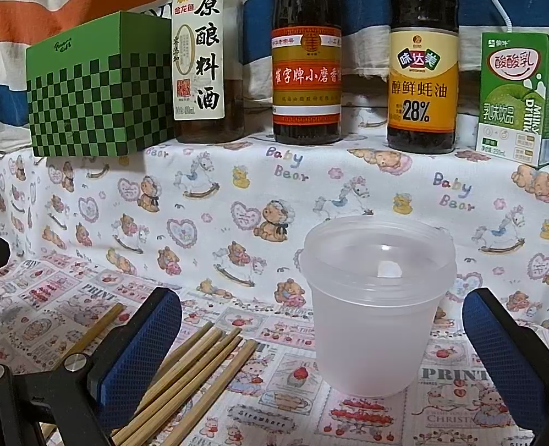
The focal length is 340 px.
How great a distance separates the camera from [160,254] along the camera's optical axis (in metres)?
0.346

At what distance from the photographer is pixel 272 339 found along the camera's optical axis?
274mm

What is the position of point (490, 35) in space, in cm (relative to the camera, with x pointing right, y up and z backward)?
(17.4, 15.3, -20.3)

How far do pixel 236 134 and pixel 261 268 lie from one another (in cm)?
12.9

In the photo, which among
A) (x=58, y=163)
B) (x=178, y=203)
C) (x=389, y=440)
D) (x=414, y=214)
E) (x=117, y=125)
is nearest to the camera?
(x=389, y=440)

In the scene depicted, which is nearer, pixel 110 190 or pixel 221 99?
pixel 221 99

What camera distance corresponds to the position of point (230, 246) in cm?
31.3

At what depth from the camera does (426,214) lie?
0.244m

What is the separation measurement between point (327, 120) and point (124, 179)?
21.1cm

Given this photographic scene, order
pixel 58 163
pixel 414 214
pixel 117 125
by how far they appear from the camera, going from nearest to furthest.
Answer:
pixel 414 214 < pixel 117 125 < pixel 58 163

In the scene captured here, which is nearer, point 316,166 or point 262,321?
point 316,166

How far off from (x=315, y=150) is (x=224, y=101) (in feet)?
0.337

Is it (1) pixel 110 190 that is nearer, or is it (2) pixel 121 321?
(2) pixel 121 321

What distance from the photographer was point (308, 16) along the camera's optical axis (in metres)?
0.244

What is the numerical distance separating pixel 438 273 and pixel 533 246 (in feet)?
0.438

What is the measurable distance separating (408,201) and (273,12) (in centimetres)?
20.4

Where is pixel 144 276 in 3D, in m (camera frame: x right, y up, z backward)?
(-0.151, -0.063, -0.368)

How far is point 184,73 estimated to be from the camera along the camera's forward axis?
0.962ft

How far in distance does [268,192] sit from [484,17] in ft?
0.845

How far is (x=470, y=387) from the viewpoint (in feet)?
0.634

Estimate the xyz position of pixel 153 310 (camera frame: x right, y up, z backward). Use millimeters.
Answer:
(-36, -26, -94)

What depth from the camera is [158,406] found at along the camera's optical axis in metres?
0.200

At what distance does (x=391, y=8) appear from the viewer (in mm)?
224
